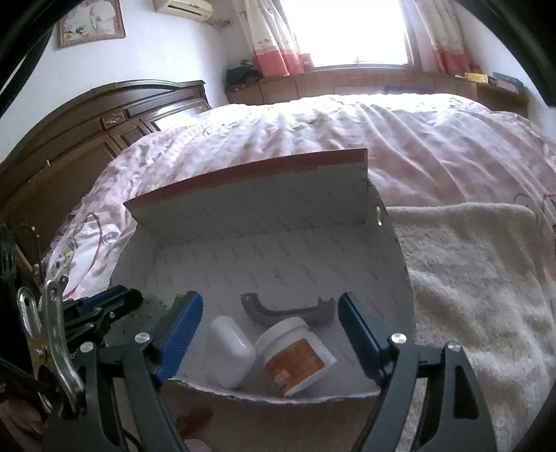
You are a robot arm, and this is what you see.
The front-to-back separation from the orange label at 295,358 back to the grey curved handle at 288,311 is 6.1 cm.
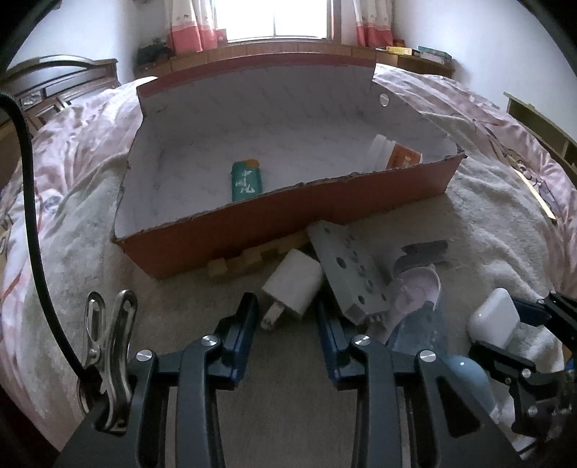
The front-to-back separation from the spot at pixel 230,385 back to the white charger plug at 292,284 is 4.3 cm.
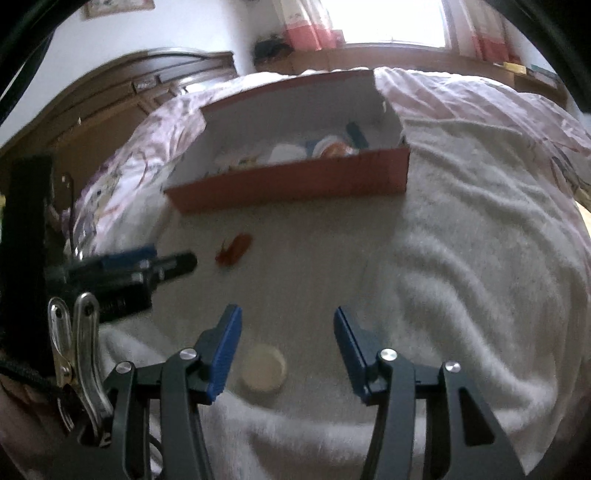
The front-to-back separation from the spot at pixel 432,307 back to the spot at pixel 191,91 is 95.7 cm.
